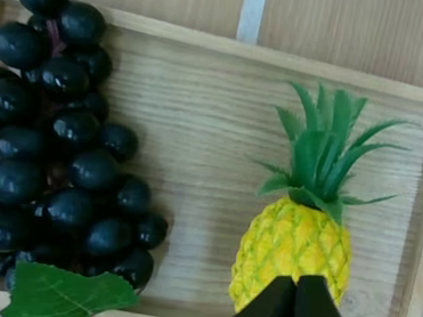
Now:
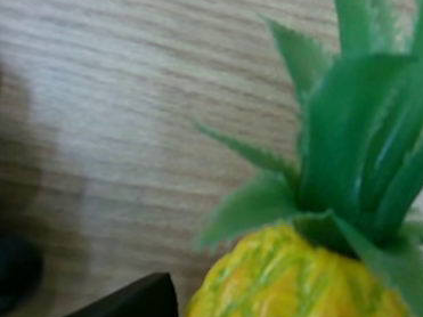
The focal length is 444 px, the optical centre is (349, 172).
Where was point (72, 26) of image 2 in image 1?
[179, 110]
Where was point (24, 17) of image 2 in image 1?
[157, 107]
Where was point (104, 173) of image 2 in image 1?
[194, 182]
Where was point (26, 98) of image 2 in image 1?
[157, 146]
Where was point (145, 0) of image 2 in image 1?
[214, 96]
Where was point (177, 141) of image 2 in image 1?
[230, 165]
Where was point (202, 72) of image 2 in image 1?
[242, 130]
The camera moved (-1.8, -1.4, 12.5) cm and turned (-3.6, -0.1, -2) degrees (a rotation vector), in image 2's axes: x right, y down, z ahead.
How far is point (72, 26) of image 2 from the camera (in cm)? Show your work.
In image 1: (179, 110)
Lens distortion: small
Without the rotation = (179, 110) rotated by (3.6, 0.1, 2) degrees = (181, 75)
Disparity in x = 181 - 72 = 109 px
Pixels from centre = 181 - 349 = -168 px
Depth = (focal length × move right - pixels from centre × move ahead) / disparity = (444 × (-1.8) - (-168) × 12.5) / 109 = (-799.2 - (-2100)) / 109 = 1300.8 / 109 = 11.9 cm
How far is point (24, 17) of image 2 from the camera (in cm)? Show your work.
In image 1: (157, 107)
Lens distortion: too large to triangulate
Depth ≈ 11.8 cm
